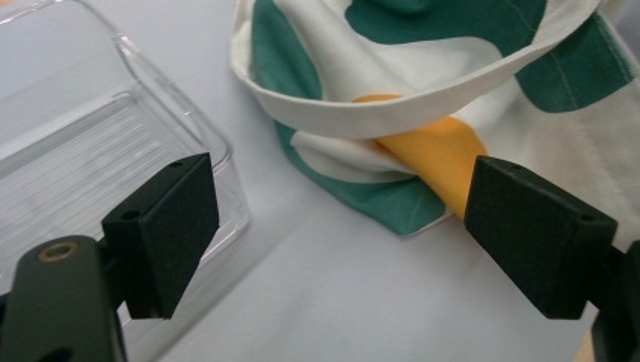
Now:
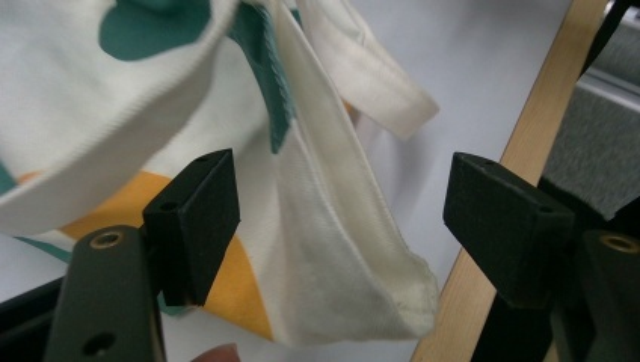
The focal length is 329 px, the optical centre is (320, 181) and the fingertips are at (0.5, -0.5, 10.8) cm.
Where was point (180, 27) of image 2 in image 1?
[418, 28]
